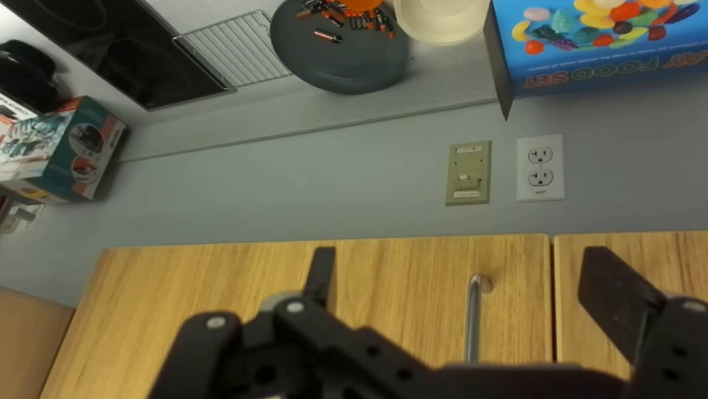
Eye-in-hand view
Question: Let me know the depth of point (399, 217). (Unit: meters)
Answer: It's about 0.767 m away.

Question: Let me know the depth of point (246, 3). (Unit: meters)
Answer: It's about 0.818 m away.

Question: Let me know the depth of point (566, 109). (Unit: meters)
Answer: It's about 0.706 m away.

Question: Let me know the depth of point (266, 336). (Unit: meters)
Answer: It's about 0.113 m away.

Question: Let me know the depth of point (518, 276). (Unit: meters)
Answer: It's about 0.282 m away.

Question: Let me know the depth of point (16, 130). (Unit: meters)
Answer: It's about 1.260 m away.

